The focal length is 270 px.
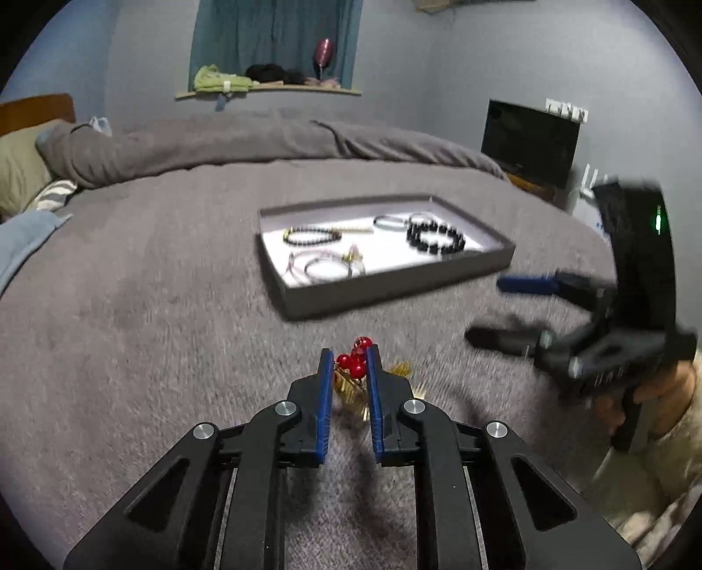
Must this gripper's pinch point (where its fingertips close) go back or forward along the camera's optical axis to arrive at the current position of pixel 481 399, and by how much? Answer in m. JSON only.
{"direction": "forward", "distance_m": 0.029}

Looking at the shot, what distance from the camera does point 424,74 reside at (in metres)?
2.021

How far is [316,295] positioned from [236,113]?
126.6 cm

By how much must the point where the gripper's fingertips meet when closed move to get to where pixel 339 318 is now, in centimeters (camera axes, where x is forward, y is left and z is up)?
(8.8, 0.9, 1.2)

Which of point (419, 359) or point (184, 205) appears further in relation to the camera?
point (184, 205)

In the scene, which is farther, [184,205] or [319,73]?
[319,73]

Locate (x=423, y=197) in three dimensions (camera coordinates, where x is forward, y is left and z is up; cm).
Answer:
(42.9, -12.2, 15.7)

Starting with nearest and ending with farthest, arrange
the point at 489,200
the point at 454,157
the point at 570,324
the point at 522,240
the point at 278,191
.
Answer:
the point at 570,324
the point at 522,240
the point at 278,191
the point at 489,200
the point at 454,157

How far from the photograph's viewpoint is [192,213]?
387mm

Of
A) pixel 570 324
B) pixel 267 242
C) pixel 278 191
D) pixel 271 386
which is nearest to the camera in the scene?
pixel 271 386

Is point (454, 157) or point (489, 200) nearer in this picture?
point (489, 200)

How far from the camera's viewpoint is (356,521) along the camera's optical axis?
98mm

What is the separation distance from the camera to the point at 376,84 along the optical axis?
77.92 inches

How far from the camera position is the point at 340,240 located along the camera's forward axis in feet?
1.118

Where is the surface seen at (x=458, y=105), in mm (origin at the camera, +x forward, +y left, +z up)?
(1840, -950, 1625)

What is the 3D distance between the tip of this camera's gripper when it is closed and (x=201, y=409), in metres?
0.097

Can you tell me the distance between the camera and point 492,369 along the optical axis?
0.590 feet

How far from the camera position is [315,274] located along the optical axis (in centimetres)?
27.5

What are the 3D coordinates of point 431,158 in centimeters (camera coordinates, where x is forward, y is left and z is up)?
(86.8, -29.0, 47.7)

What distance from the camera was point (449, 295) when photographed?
254 mm

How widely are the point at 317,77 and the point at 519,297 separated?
2.977 m

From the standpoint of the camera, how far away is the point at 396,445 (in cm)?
6.6

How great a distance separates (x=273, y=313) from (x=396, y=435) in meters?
0.170

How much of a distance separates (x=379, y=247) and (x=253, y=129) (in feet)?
2.216

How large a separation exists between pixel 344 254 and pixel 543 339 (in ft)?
0.778

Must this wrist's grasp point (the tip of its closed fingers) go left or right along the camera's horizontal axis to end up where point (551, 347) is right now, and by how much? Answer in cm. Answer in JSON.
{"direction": "right", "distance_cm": 9.7}

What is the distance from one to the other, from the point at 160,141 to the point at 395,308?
0.886m
